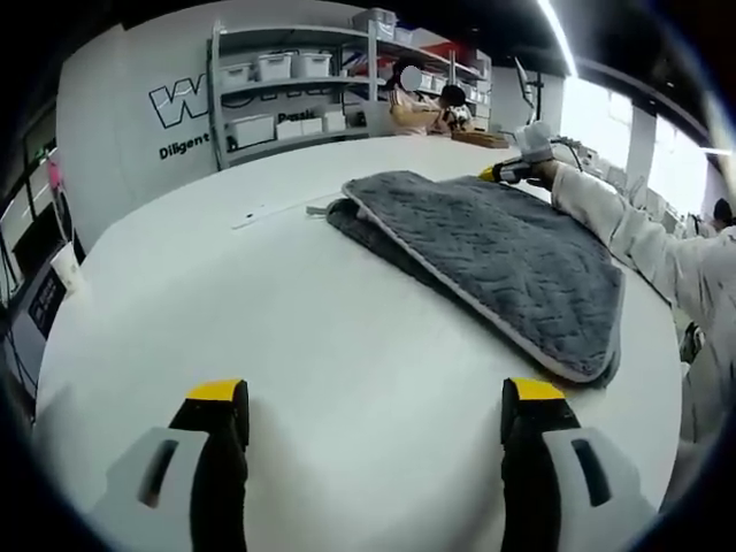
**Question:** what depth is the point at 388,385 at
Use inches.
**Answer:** 4.9 inches.

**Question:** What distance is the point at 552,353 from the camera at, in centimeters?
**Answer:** 11.8 centimeters.

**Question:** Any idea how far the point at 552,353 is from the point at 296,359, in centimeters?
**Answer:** 16.3 centimeters.

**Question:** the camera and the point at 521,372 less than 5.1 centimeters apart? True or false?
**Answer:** False.

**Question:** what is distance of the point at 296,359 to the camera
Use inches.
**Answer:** 5.5 inches.

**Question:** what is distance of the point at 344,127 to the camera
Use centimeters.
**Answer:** 226.7 centimeters.

